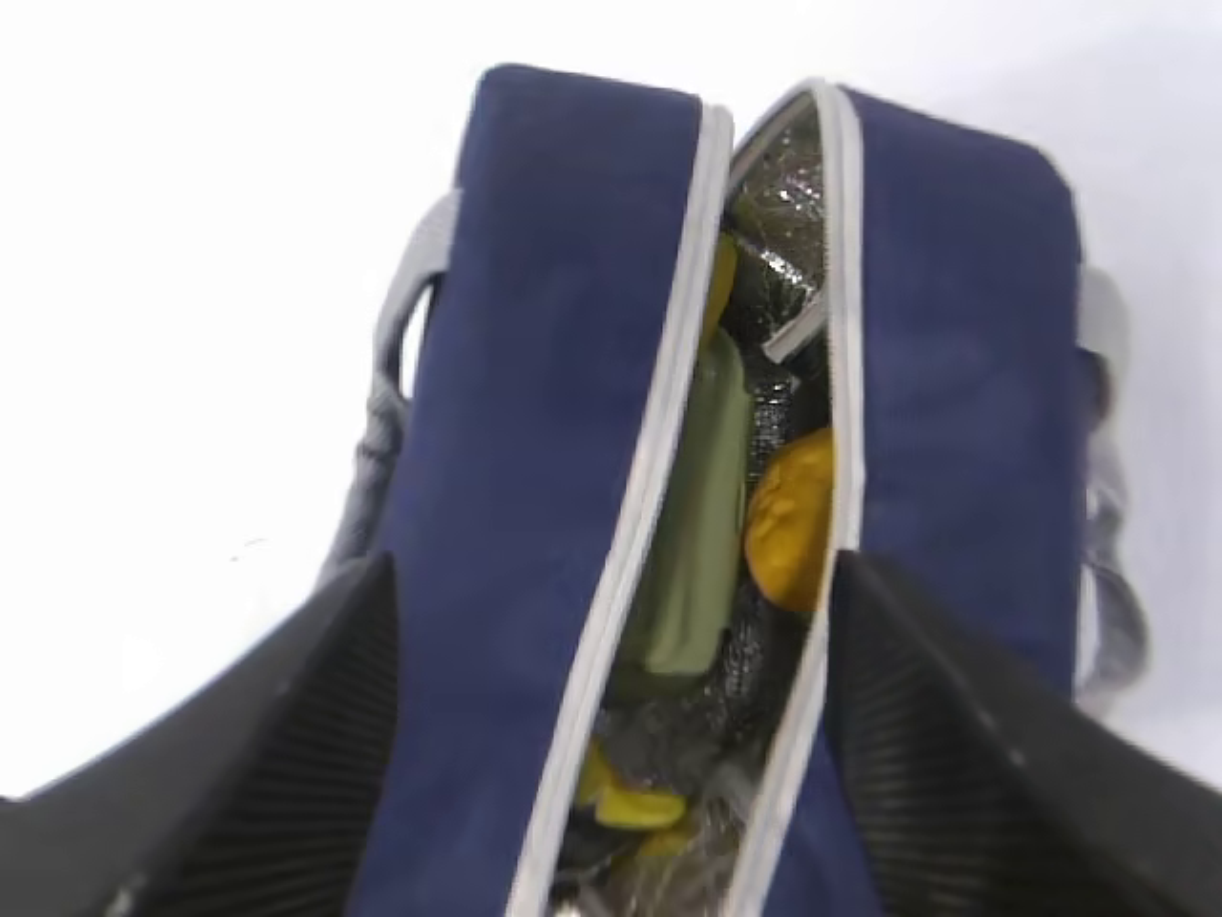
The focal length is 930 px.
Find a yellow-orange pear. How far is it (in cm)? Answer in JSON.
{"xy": [793, 522], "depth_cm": 32.7}
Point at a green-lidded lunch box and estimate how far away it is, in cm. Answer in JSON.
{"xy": [697, 518], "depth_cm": 32.9}
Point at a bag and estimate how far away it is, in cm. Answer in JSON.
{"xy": [545, 383], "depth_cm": 20.2}
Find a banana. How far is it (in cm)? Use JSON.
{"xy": [640, 805], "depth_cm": 28.4}
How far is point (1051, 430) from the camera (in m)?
0.211
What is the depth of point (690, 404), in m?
0.336
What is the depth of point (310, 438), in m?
0.429
